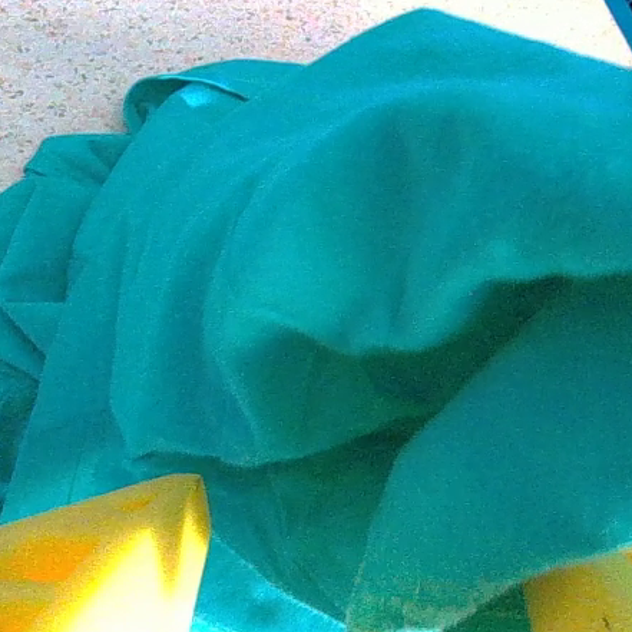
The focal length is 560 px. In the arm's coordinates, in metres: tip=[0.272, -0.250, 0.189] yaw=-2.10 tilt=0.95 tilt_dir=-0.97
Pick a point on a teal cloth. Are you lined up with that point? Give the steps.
Teal cloth: pixel (453, 287)
Where the gripper would land, going straight down: (360, 505)
Error right in the picture ~ -0.012 m, after correcting for the viewing angle (in raw pixels, the point is right of the landing spot)
Error up in the picture ~ 0.022 m
Picture right, in the arm's axes = (cos(yaw), sin(yaw)) = (cos(-2.10), sin(-2.10)) = (-0.505, -0.863)
Picture up, in the arm's axes = (-sin(yaw), cos(yaw)) = (0.863, -0.505)
Move = error right * picture right + error up * picture up = -0.012 * (-0.505, -0.863) + 0.022 * (0.863, -0.505) = (0.025, -0.001) m
Target = tip + move = (0.272, -0.250) + (0.025, -0.001) = (0.297, -0.251) m
Length of the move = sqrt(0.025**2 + (-0.001)**2) = 0.025 m
Lined up (within 0.02 m)? 0.025 >= 0.02, so no
